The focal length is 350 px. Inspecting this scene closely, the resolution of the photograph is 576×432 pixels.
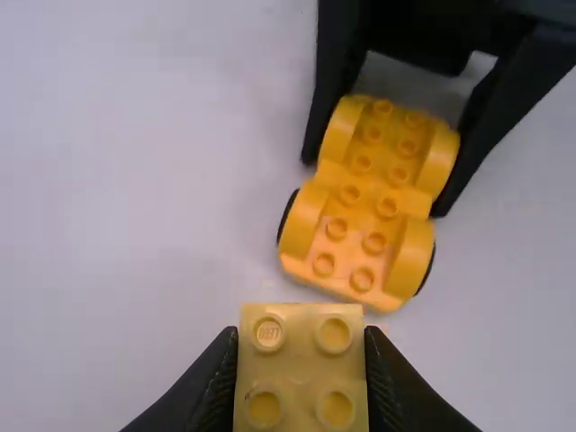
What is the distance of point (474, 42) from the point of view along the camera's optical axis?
155 mm

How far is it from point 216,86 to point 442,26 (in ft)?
0.380

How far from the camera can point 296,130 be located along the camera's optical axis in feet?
0.602

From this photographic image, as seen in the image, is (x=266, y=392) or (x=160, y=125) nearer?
(x=266, y=392)

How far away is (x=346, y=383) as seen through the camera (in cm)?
8.6

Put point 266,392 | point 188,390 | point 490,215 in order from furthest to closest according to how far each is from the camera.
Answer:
point 490,215, point 266,392, point 188,390

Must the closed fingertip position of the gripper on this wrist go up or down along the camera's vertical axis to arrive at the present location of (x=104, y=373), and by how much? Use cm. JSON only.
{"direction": "down", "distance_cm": 2.8}

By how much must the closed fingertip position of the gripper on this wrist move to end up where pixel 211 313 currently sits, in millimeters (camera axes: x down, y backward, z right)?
(6, -54, -37)

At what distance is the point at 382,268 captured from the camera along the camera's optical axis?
137 millimetres

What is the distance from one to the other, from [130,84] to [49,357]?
141mm

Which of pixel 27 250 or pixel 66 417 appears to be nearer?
pixel 66 417

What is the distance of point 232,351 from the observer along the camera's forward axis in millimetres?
83

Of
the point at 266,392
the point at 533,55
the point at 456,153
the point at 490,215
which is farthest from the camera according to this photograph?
the point at 490,215

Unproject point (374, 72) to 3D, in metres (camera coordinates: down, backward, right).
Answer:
(-0.084, -0.199, 0.045)

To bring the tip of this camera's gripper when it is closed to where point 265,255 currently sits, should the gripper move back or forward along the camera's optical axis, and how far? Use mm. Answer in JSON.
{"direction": "forward", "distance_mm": 64}

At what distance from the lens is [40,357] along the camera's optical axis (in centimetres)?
14.1

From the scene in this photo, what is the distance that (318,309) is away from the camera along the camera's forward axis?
0.301 ft

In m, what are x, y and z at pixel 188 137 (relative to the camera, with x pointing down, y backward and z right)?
(-0.042, -0.181, -0.055)

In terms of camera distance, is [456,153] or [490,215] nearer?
[456,153]

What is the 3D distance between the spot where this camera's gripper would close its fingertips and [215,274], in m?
0.071

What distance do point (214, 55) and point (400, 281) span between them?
0.162 m

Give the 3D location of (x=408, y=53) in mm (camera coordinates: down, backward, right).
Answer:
(-85, -180, 58)

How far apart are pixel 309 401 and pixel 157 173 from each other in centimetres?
13.2

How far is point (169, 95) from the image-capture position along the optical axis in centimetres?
19.0

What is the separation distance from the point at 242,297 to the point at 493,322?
0.109 m

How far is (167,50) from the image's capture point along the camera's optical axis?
202 mm

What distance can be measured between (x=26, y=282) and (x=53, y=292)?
0.045 ft
